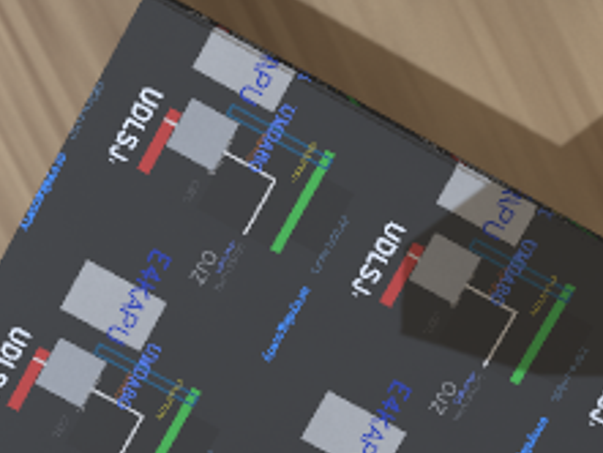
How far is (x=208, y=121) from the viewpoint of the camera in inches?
8.72

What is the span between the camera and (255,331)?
22.9 cm

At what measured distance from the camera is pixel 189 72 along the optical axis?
0.220m

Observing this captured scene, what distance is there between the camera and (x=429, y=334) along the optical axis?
0.753 feet

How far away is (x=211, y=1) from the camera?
0.243 metres

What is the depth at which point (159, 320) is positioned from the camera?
0.750 feet

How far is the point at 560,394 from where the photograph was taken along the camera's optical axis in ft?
0.761

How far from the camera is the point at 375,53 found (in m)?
0.246

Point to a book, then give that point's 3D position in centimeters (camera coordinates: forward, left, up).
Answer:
(358, 380), at (23.1, -1.1, -3.0)
